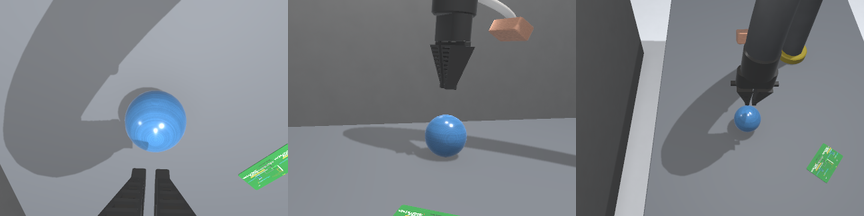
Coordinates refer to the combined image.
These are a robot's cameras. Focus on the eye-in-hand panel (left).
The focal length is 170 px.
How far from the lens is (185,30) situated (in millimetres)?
168

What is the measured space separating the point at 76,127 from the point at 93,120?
0.084ft

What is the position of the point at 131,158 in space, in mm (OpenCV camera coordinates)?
(-18, 74, 253)

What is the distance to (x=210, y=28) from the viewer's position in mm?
165

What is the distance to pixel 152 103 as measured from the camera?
155mm

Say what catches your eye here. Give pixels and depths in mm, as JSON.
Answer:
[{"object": "card", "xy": [272, 167], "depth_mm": 243}, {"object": "ball", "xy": [155, 121], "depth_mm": 149}]

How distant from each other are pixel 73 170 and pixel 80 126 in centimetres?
8.3

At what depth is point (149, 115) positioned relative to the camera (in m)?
0.151

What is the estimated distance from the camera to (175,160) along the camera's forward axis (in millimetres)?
249

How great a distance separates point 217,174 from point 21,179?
0.306 metres

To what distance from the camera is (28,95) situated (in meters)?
0.216

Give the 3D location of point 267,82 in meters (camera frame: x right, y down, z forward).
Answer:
(0.143, -0.030, 0.185)

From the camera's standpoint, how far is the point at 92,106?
21.6cm

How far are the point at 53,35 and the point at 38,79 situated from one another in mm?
55

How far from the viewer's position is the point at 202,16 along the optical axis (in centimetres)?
16.1
